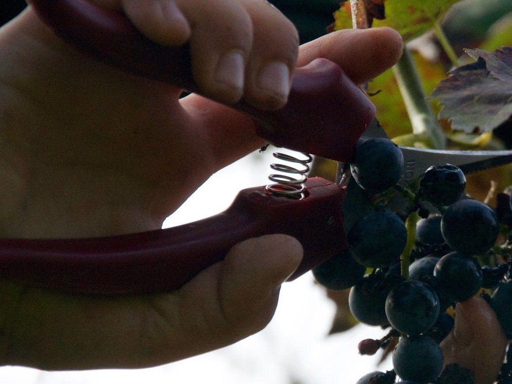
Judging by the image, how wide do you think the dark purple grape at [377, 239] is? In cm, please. Probably around 1.5 centimeters.
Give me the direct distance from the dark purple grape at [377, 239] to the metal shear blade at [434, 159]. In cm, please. I get 4.1 centimeters.
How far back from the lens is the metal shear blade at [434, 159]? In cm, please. Around 32.3 centimeters.
